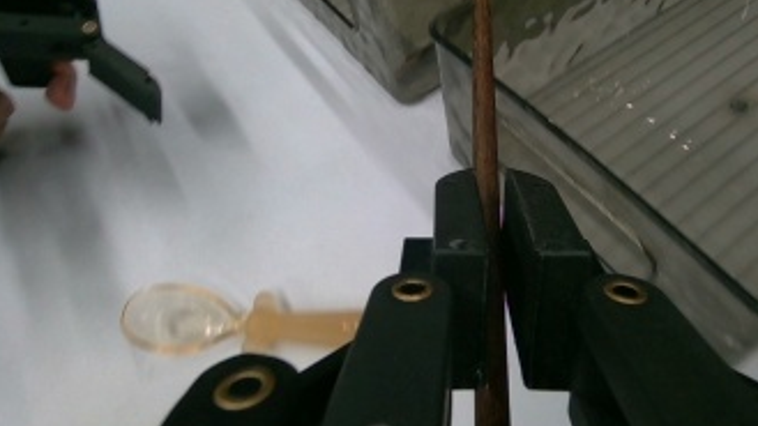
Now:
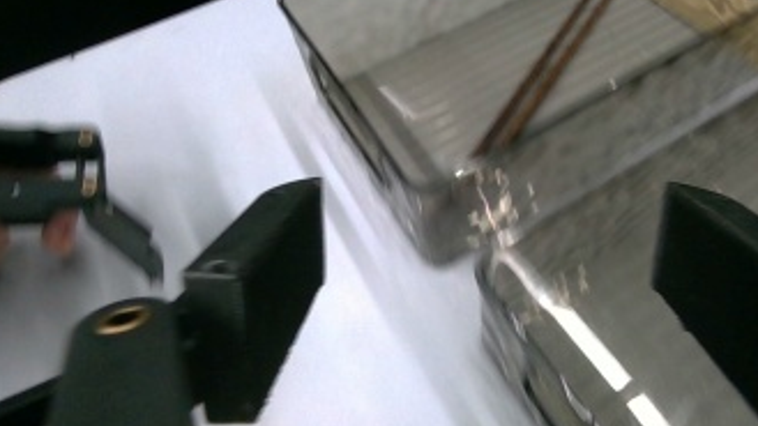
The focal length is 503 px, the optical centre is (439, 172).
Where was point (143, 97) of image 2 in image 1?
[129, 10]
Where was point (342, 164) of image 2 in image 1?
[318, 41]
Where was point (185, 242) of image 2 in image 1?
[174, 112]
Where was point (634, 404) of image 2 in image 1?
hidden
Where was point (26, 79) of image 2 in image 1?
hidden
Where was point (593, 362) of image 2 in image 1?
hidden
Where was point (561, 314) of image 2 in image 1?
hidden
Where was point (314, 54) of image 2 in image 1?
out of view
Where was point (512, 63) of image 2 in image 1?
out of view
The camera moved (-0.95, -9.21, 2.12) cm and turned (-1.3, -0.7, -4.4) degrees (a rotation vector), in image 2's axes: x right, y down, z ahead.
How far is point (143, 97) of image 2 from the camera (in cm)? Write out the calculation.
In image 1: (129, 10)
Lens distortion: small
Corrected for the turn = (129, 10) rotated by (1.3, 0.7, 4.4) degrees = (149, -25)
Disparity in y = -25 - 97 = -122 px
Pixels from centre = -25 - 172 = -197 px
Depth = (focal length × move down - pixels from centre × move ahead) / disparity = (503 × (-9.21) - (-197) × 2.12) / (-122) = (-4632.63 - (-417.64)) / (-122) = -4214.99 / (-122) = 34.5 cm
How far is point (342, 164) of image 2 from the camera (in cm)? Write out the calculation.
In image 1: (318, 41)
Lens distortion: small
Corrected for the turn = (318, 41) rotated by (1.3, 0.7, 4.4) degrees = (335, 20)
Disparity in y = 20 - 164 = -144 px
Pixels from centre = 20 - 172 = -152 px
Depth = (focal length × move down - pixels from centre × move ahead) / disparity = (503 × (-9.21) - (-152) × 2.12) / (-144) = (-4632.63 - (-322.24)) / (-144) = -4310.39 / (-144) = 29.9 cm
